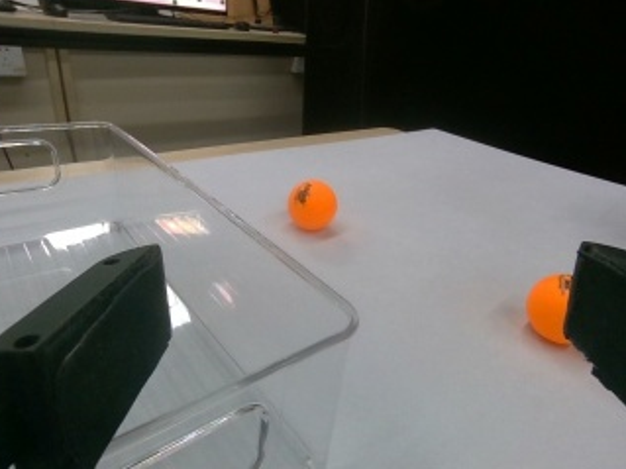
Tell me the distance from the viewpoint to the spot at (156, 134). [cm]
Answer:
158.4
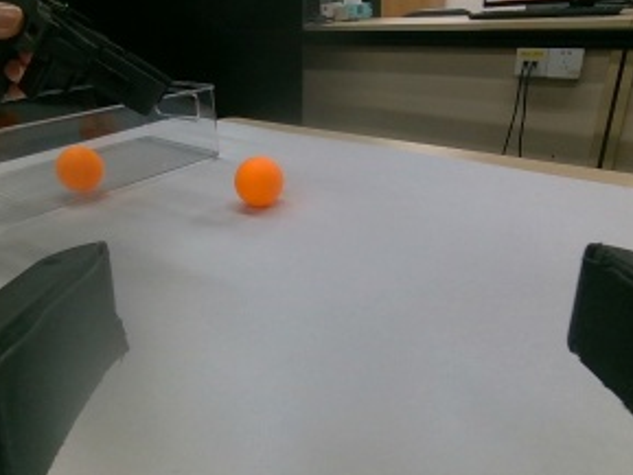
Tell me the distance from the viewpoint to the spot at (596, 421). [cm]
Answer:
18.6
